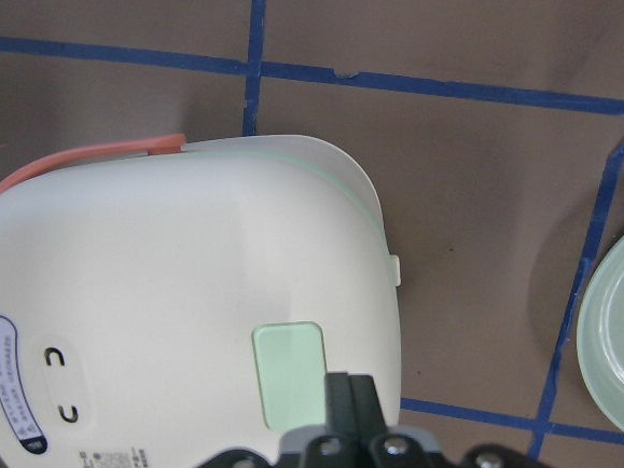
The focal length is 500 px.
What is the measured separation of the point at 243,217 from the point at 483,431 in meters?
0.311

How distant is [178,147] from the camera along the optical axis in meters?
0.218

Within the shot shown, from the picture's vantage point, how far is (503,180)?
0.335m

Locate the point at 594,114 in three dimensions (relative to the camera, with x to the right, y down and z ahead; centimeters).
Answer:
(18.1, -7.6, 31.5)

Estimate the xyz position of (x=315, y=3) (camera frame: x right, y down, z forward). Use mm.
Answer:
(2, -149, 319)

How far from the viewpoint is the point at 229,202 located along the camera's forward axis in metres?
0.176

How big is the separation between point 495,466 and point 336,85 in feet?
0.894

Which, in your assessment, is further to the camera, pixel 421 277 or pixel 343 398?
pixel 421 277

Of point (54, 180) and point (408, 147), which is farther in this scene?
point (408, 147)

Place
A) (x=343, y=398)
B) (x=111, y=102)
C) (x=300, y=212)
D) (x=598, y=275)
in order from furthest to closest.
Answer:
(x=111, y=102)
(x=598, y=275)
(x=300, y=212)
(x=343, y=398)

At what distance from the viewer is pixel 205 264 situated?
177 millimetres

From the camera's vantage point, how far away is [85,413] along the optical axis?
0.654ft

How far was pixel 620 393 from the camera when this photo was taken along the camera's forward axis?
349mm

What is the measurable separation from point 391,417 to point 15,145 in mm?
341

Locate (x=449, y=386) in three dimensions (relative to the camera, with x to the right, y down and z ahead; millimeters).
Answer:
(106, 117, 384)

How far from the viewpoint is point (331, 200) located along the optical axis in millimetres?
185

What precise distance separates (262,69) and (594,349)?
0.296 metres

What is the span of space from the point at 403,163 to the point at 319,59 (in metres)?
0.090

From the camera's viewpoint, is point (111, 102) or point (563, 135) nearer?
point (563, 135)

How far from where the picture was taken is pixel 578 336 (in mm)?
333

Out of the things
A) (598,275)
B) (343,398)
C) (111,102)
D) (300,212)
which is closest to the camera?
(343,398)

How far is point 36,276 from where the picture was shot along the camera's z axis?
0.608 ft

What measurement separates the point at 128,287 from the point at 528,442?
1.125ft
